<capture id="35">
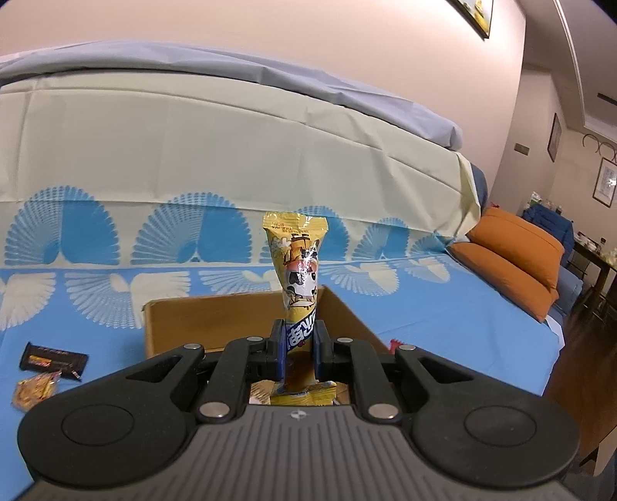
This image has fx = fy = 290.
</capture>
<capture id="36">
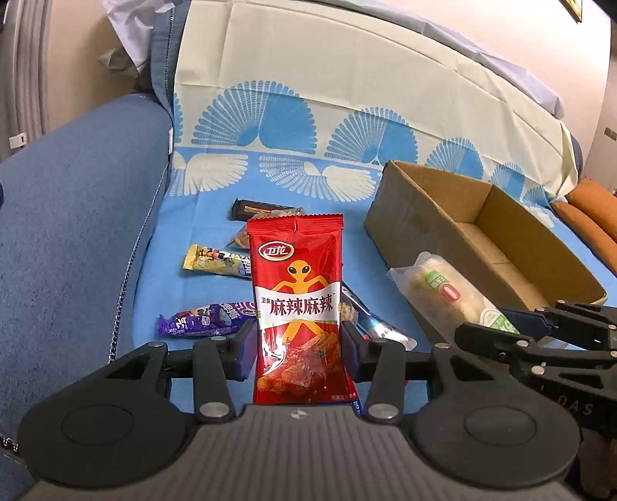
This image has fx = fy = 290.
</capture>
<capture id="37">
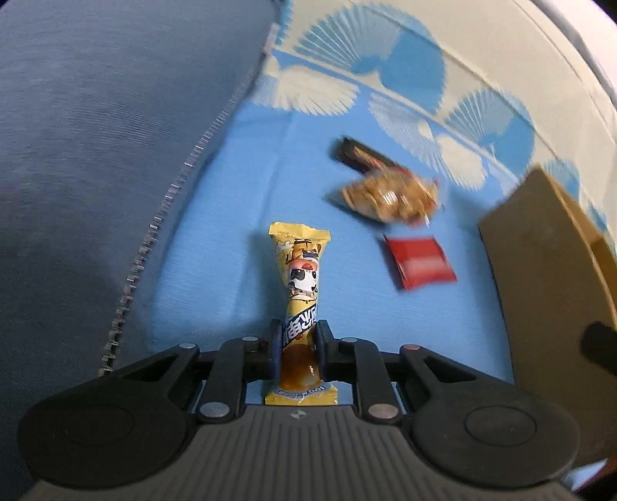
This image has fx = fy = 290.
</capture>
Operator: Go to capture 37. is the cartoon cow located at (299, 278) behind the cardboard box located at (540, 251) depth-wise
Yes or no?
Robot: no
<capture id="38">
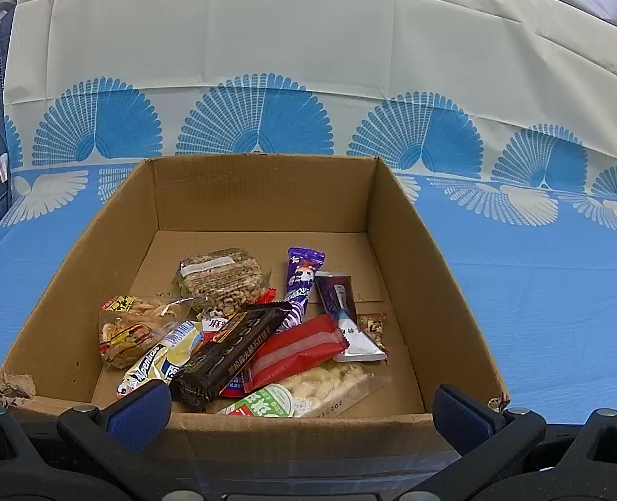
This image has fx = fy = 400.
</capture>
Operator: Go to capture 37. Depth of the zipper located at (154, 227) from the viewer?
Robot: Close to 14.4 cm.
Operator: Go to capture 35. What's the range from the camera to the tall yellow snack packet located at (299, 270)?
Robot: Close to 14.8 cm.
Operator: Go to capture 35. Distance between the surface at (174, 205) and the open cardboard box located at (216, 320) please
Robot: About 28.0 cm.
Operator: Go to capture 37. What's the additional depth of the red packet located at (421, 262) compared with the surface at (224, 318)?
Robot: Roughly 7.0 cm.
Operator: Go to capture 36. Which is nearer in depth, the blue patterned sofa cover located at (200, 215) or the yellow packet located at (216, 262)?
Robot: The yellow packet is in front.
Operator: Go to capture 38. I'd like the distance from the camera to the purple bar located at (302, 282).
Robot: Approximately 37.5 cm.
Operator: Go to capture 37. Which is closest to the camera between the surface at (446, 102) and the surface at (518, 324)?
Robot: It looks like the surface at (518, 324) is nearer.
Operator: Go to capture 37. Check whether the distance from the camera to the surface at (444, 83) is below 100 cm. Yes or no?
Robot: yes
